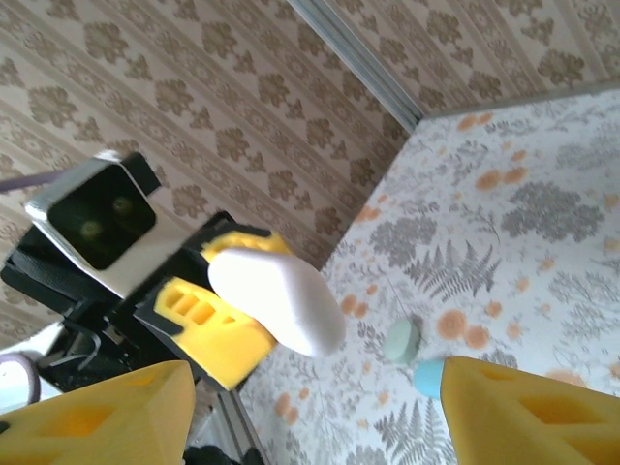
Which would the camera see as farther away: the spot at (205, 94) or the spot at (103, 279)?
spot at (205, 94)
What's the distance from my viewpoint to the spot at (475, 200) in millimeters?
577
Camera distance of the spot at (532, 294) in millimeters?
424
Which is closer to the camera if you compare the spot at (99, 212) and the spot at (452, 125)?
spot at (99, 212)
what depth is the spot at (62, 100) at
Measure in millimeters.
630
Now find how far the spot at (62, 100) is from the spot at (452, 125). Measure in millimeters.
705
